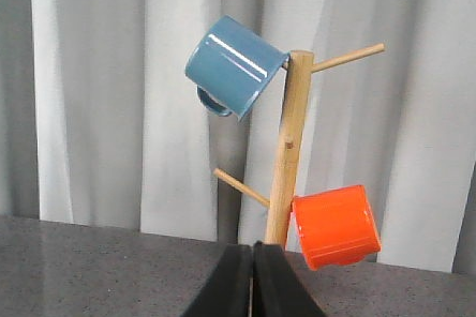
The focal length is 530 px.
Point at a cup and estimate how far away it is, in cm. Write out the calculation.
Pixel: (233, 65)
Edges: (198, 45), (261, 91)
Apparent size = sqrt((261 - 198)^2 + (91 - 45)^2) = 78 px
Physical size ≈ 6.7 cm
Depth = focal length * physical size / apparent size = 530 * 6.7 / 78 = 45.5 cm
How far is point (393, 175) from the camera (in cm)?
64.9
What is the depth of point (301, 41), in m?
0.599
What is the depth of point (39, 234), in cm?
67.7
